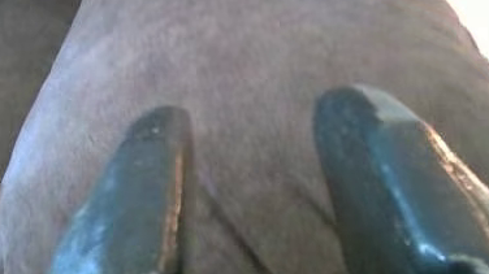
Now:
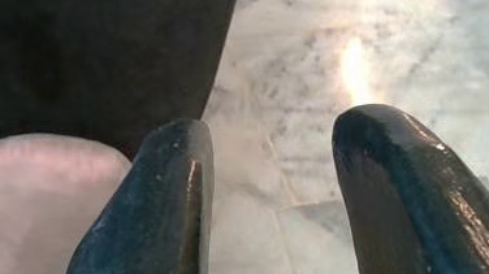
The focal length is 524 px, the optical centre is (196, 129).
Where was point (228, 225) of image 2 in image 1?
out of view
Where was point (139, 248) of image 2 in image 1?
on the gripper
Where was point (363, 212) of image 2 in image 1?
on the gripper
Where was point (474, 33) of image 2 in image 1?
out of view
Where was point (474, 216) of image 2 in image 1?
on the gripper
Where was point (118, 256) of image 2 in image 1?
on the gripper
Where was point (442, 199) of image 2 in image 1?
on the gripper
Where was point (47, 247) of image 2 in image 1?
out of view
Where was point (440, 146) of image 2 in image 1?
on the gripper
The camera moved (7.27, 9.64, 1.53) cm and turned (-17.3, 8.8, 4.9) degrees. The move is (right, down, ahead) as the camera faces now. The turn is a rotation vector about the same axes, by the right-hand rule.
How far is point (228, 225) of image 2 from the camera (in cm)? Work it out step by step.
Match in image 1: out of view, so can't triangulate
Estimated depth ≈ 66.9 cm
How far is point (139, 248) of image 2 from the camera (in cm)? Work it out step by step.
Match in image 1: it moves with the camera, so can't triangulate
Estimated depth ≈ 6.0 cm
